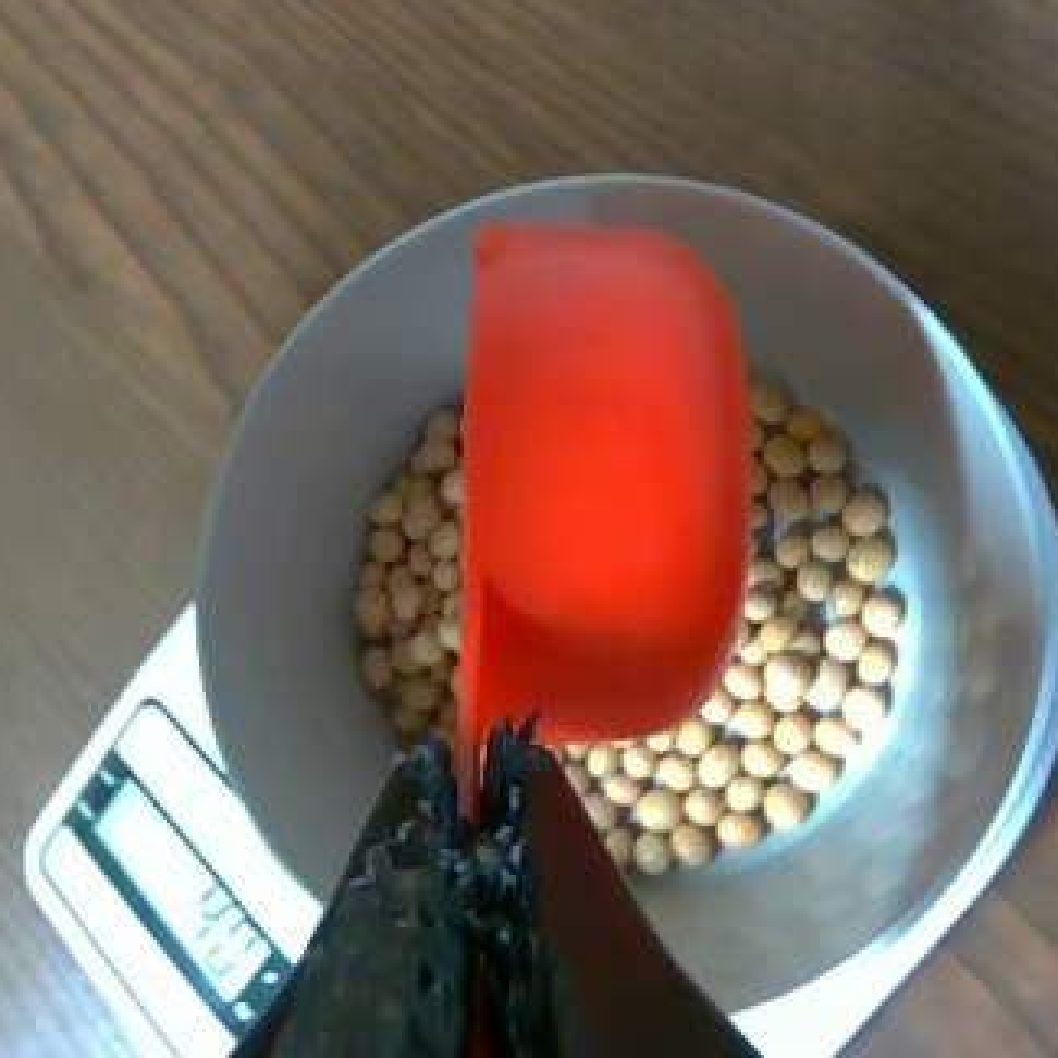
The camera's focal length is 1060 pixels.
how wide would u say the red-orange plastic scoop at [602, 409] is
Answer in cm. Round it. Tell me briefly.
Maybe 3 cm.
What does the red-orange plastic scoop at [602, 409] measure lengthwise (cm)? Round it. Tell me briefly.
It comes to about 5 cm.
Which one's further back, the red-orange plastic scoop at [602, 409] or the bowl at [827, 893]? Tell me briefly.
The bowl is the more distant one.
